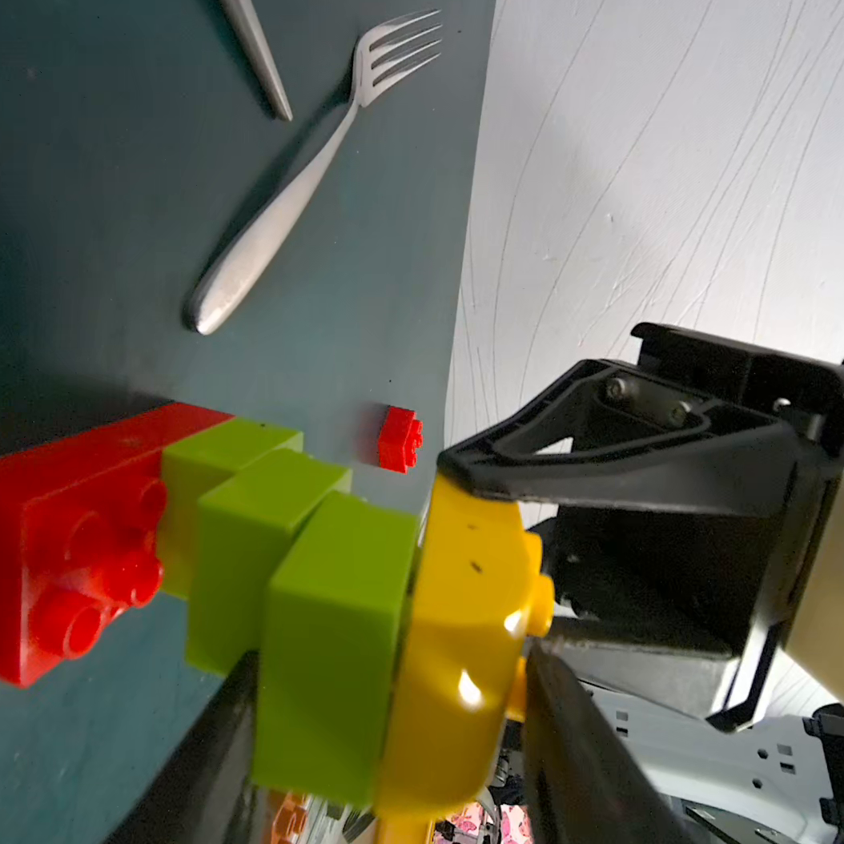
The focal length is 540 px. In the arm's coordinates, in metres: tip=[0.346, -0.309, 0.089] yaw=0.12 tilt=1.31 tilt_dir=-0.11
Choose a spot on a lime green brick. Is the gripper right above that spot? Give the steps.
Lime green brick: pixel (254, 511)
Spot straight below the gripper: (148, 604)
Error right in the image ≈ 0.009 m
Error up in the image ≈ 0.023 m
Image right, in the arm's axes = (cos(yaw), sin(yaw)) = (cos(0.12), sin(0.12)) = (0.993, 0.120)
Image up, in the arm's axes = (-sin(yaw), cos(yaw)) = (-0.120, 0.993)
Move = error right × image right + error up × image up = 0.009 × (0.993, 0.120) + 0.023 × (-0.120, 0.993) = (0.006, 0.024) m
Goal = tip + move = (0.346, -0.309) + (0.006, 0.024) = (0.352, -0.285) m
Length of the move = √(0.006² + 0.024²) = 0.025 m
Lined up (within 0.02 m)? 0.025 ≥ 0.02, so no
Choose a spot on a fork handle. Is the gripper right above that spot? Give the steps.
Fork handle: pixel (248, 255)
Spot straight below the gripper: (148, 604)
Error right in the image ≈ 0.090 m
Error up in the image ≈ 0.022 m
Image right, in the arm's axes = (cos(yaw), sin(yaw)) = (cos(0.12), sin(0.12)) = (0.993, 0.120)
Image up, in the arm's axes = (-sin(yaw), cos(yaw)) = (-0.120, 0.993)
Move = error right × image right + error up × image up = 0.090 × (0.993, 0.120) + 0.022 × (-0.120, 0.993) = (0.087, 0.033) m
Goal = tip + move = (0.346, -0.309) + (0.087, 0.033) = (0.433, -0.276) m
Length of the move = √(0.087² + 0.033²) = 0.093 m
Lined up (within 0.02 m)? 0.093 ≥ 0.02, so no
